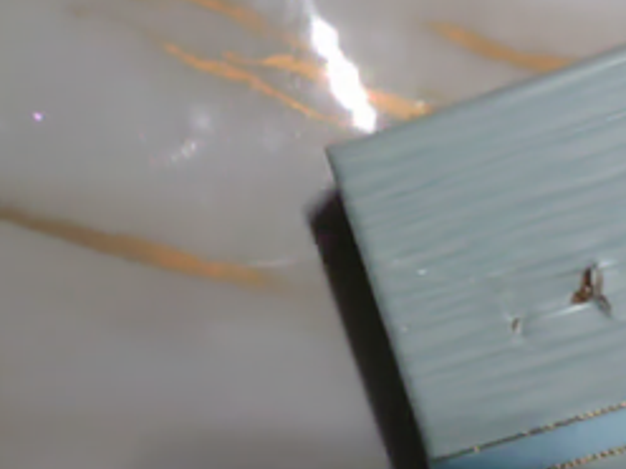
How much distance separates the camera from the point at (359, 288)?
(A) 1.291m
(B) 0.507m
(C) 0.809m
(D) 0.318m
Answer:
D
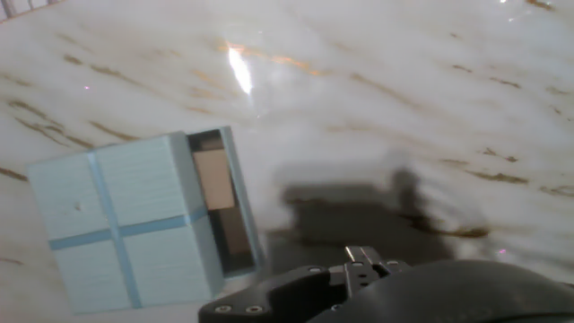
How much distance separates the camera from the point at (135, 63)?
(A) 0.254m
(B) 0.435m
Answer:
B
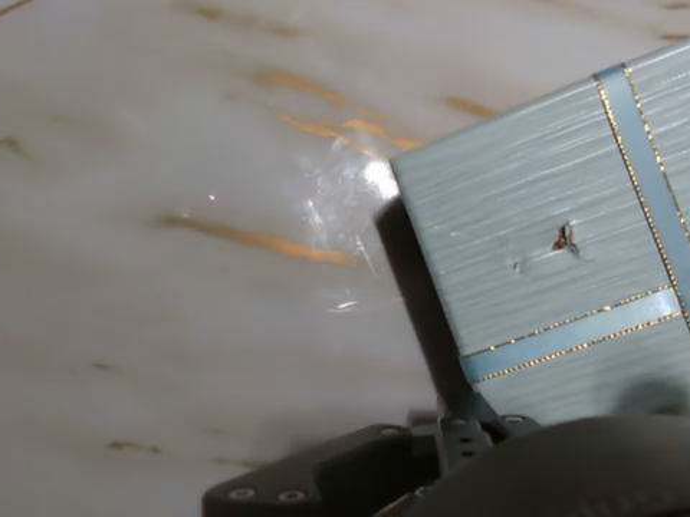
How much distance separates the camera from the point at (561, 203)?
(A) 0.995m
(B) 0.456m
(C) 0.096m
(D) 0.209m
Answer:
D
